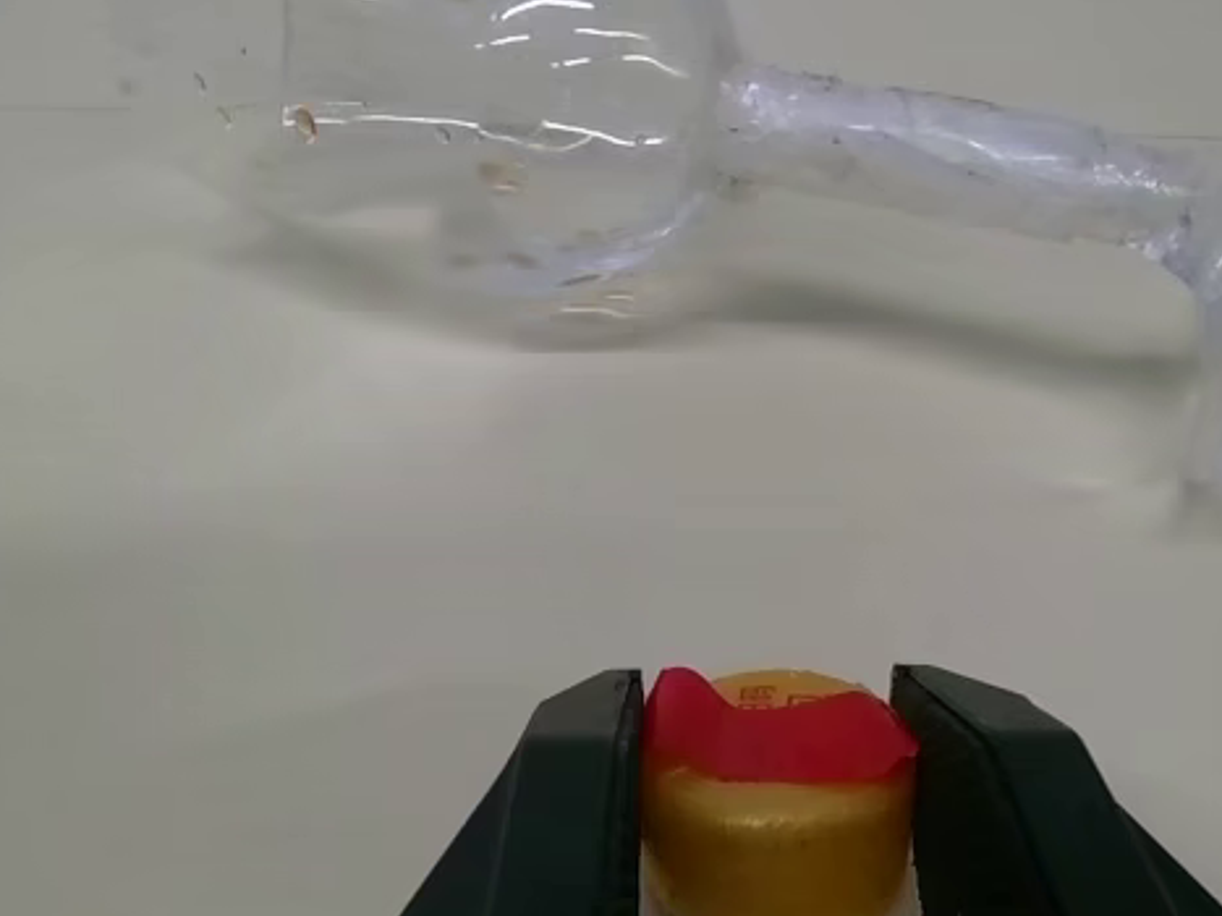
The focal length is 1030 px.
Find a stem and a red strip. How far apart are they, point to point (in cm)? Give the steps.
Stem: pixel (969, 160), depth ~ 15.5 cm
Red strip: pixel (846, 736), depth ~ 8.9 cm
Difference in the image plane ~ 8.5 cm
Depth difference = 15.5 - 8.9 = 6.6 cm
Total distance = sqrt(difference in the image plane**2 + depth difference**2) = sqrt(8.5**2 + 6.6**2) = 10.8 cm
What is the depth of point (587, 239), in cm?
17.0
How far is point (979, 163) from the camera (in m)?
0.155
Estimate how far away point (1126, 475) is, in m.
0.151
